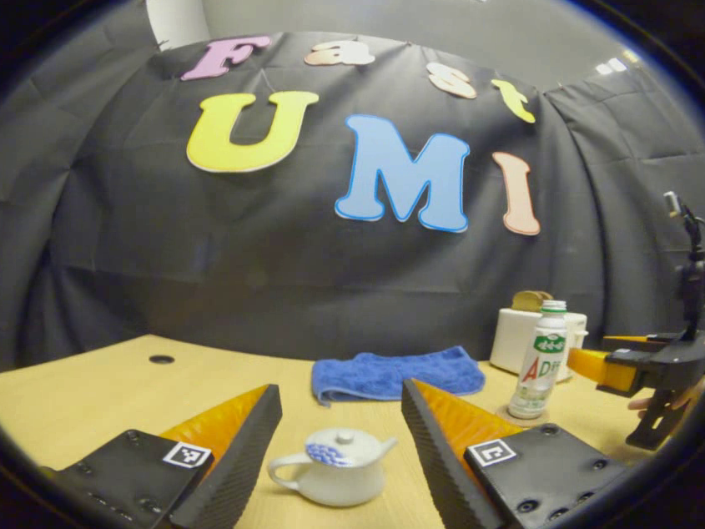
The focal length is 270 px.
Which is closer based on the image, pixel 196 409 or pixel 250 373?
pixel 196 409

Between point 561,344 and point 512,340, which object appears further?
point 512,340

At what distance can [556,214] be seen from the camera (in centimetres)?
69.6

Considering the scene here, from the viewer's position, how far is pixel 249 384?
40.5 cm

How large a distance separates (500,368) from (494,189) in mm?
546

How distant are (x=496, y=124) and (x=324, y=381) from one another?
976 mm

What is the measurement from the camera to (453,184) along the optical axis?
64.6cm

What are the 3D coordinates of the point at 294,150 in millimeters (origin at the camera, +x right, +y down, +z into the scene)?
(-138, -314, 587)

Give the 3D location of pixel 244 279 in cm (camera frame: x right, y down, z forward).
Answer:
(-24.1, 3.6, 56.6)

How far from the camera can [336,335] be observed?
1.947 feet

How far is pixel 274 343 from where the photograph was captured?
57.5 centimetres

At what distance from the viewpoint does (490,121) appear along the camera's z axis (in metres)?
0.69

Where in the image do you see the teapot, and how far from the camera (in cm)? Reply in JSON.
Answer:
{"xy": [337, 468], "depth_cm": 14.0}

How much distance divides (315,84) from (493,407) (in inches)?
38.70

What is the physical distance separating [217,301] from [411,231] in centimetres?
48.9

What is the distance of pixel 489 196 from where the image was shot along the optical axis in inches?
26.07

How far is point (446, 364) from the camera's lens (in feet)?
1.64
